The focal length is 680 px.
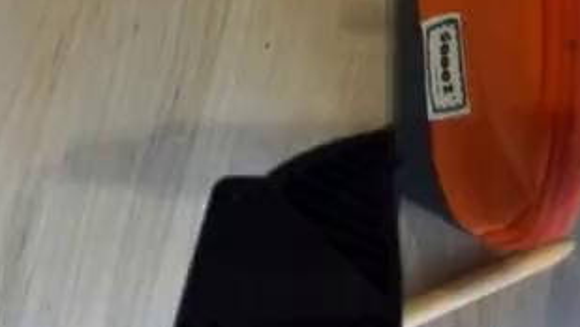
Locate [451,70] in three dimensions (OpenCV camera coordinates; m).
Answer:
(0.055, -0.032, 0.228)

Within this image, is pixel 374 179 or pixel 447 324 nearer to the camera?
pixel 374 179

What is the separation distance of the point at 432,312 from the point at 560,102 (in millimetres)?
108

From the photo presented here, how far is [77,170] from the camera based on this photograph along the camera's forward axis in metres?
0.283

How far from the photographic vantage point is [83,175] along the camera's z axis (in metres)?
0.283

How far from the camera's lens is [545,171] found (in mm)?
199

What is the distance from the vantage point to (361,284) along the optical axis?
117mm

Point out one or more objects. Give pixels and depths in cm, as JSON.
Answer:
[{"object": "pen", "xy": [483, 284], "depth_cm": 26.9}]

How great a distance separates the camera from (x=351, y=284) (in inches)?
4.62

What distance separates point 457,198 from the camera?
237 mm

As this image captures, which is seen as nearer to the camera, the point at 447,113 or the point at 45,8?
the point at 447,113

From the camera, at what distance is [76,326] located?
276mm

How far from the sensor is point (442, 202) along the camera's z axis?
266 millimetres

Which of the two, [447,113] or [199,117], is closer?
[447,113]

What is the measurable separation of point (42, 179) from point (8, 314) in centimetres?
5.0

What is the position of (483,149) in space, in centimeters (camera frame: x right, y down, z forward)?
(6.3, -0.4, 21.8)

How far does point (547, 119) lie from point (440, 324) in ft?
0.360
